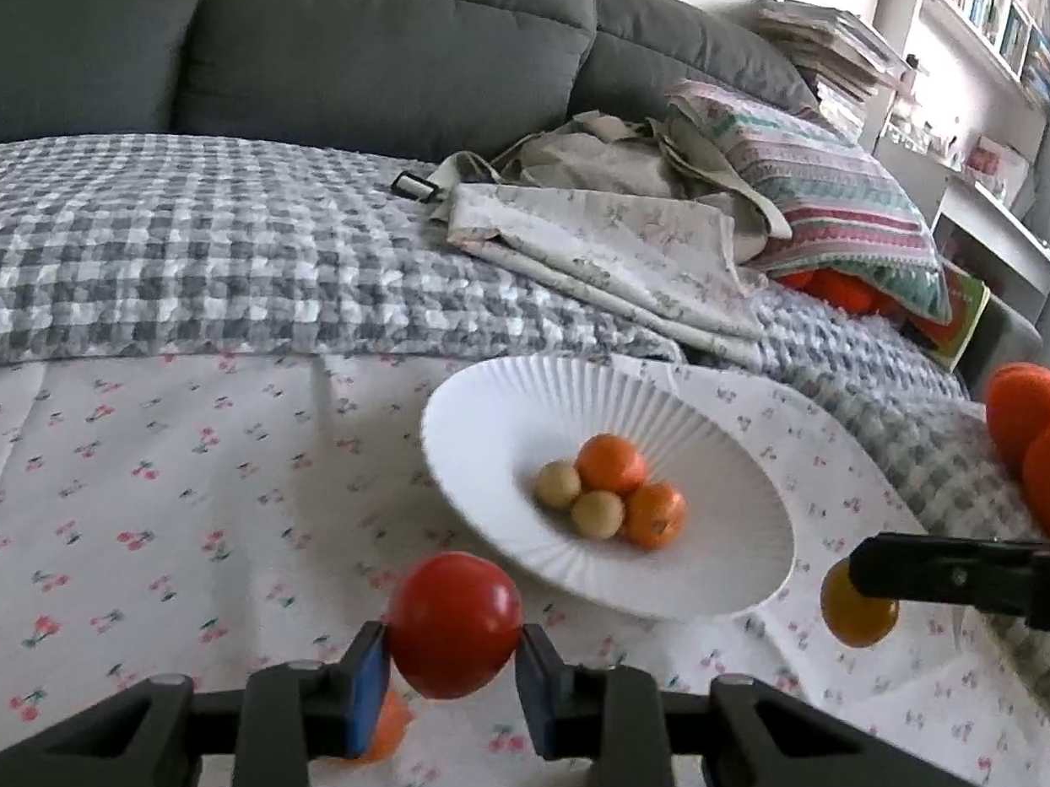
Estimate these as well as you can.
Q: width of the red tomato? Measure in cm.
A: 3.3 centimeters
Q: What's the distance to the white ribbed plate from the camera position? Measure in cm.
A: 37.9 centimeters
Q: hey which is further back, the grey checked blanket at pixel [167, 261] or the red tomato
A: the grey checked blanket
